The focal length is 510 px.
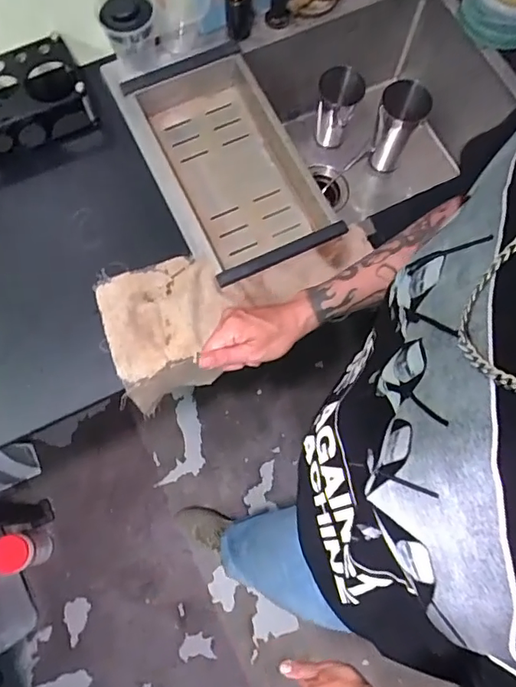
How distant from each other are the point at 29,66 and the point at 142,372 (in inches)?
19.09

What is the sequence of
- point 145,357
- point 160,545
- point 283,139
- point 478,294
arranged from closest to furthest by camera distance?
point 478,294 → point 145,357 → point 283,139 → point 160,545

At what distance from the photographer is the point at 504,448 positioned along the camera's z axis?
22.5 centimetres

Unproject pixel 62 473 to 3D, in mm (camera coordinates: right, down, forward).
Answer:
(-576, 384, 1505)

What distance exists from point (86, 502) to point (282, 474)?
58.2 cm

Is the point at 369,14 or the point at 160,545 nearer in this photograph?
the point at 369,14

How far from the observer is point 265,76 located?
88.3 cm

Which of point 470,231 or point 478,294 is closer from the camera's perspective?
point 478,294

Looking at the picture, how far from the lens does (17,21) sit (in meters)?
0.946

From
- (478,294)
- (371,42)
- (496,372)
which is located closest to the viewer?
(496,372)

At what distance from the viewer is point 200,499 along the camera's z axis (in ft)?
4.988

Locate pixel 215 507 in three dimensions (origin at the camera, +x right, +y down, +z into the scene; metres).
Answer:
(-0.126, 0.487, 1.517)

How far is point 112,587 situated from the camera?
1.457m

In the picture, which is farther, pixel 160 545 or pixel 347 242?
pixel 160 545

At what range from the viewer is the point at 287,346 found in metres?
0.589

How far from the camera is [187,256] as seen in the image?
727 millimetres

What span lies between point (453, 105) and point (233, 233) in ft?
1.812

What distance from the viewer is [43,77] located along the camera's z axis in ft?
2.570

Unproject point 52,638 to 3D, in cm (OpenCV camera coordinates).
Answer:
(-56.9, 81.6, 141.5)

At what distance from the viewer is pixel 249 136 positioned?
33.19 inches

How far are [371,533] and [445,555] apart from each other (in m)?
0.118

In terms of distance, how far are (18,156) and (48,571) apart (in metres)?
1.179

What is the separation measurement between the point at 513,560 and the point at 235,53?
2.775 ft
